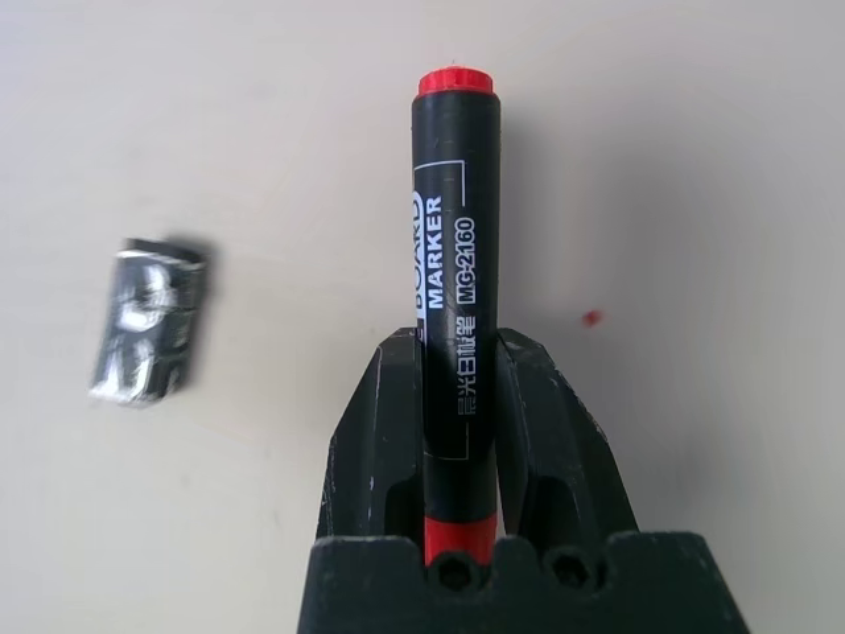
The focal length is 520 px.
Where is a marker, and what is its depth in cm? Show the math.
Position in the image: (456, 112)
Endpoints: (417, 316), (495, 316)
Size in the image = 495 - 417 = 78 px
Physical size ≈ 1.7 cm
Depth = focal length × physical size / size in the image = 520 × 1.7 / 78 = 11.3 cm
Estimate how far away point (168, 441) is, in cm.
15.3
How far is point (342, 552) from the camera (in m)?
0.062
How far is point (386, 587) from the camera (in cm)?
5.8
